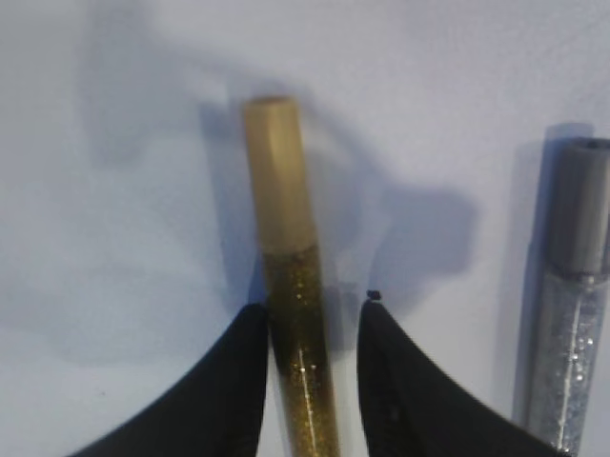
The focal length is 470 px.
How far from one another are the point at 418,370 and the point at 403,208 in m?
0.041

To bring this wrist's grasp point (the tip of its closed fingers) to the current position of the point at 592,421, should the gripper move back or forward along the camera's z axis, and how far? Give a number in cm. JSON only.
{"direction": "forward", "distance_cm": 2.6}

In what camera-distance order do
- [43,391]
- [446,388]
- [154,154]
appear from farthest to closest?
[43,391]
[154,154]
[446,388]

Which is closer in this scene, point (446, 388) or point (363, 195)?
point (446, 388)

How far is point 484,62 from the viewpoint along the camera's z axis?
4.00 inches

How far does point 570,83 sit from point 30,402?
0.155 meters

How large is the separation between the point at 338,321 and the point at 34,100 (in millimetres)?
87

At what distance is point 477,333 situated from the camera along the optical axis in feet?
0.424

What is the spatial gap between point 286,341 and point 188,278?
0.094 feet

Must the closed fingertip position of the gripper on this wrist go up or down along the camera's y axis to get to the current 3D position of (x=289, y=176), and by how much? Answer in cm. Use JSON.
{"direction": "up", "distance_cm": 4.0}

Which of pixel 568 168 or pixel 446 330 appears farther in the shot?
pixel 446 330

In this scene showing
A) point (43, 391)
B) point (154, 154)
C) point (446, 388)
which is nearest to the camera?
point (446, 388)

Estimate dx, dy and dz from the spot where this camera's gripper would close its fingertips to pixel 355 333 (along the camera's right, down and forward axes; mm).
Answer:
(11, 1, 5)

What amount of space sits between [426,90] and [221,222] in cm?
5.5

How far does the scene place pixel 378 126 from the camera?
0.105 meters

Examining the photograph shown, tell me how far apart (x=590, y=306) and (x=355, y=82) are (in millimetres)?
80

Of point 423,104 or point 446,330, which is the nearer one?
point 423,104

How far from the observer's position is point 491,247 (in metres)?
0.119

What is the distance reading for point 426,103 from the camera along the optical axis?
10.4 centimetres

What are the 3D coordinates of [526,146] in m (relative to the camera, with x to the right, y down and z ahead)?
(0.051, -0.015, 0.110)

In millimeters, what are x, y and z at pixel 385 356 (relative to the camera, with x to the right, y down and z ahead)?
(15, 28, 90)

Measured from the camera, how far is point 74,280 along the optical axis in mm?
113

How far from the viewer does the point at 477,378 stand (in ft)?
0.444

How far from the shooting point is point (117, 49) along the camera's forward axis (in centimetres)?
9.4

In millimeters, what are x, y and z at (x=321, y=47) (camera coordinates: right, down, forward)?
(3, -34, 98)

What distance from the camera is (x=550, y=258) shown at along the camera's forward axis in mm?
117

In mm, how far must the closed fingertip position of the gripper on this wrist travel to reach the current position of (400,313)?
24
